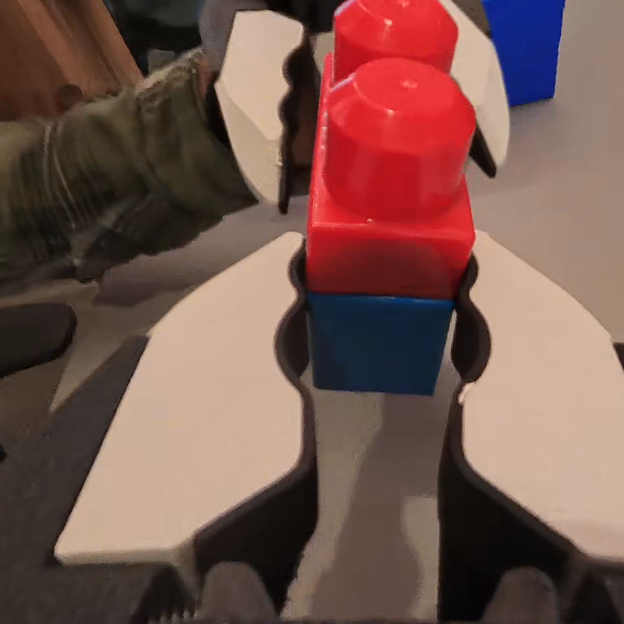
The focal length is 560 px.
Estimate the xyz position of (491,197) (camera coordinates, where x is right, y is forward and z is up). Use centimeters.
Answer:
(13.7, 40.3, 8.7)

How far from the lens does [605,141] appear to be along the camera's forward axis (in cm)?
40.4

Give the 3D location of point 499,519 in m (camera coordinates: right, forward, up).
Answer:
(0.023, 0.066, -0.025)

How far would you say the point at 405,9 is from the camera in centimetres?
11.1

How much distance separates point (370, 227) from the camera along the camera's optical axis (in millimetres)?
102

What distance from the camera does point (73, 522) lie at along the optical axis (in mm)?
70

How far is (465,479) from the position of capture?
7.0cm

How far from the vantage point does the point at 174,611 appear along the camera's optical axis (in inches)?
2.70

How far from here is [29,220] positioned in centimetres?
36.4

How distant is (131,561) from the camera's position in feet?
0.217

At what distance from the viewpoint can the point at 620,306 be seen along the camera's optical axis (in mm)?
304
